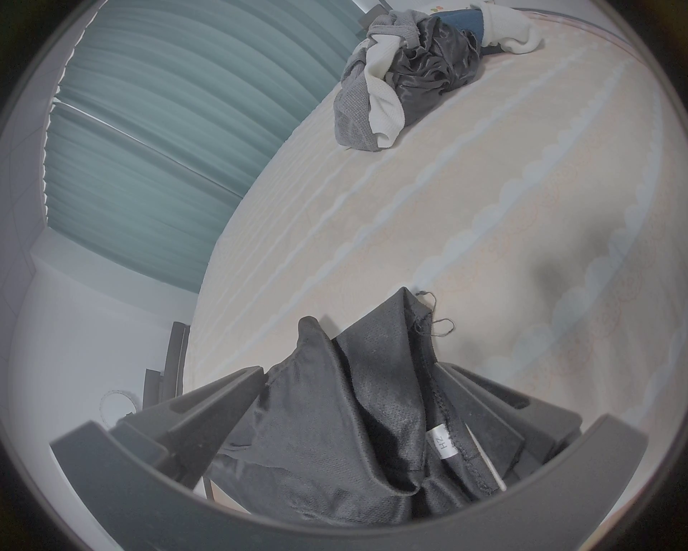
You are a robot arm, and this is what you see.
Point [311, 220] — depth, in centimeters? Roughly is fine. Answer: Point [311, 220] sits about 27cm away.
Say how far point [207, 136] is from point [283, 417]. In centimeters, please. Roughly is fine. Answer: It comes to 175cm.
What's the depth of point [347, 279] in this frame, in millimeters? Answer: Looks like 177mm.
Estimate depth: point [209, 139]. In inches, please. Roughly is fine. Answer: Somewhere near 40in.
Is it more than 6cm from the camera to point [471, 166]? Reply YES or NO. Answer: YES
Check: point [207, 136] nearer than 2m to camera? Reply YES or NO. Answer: YES
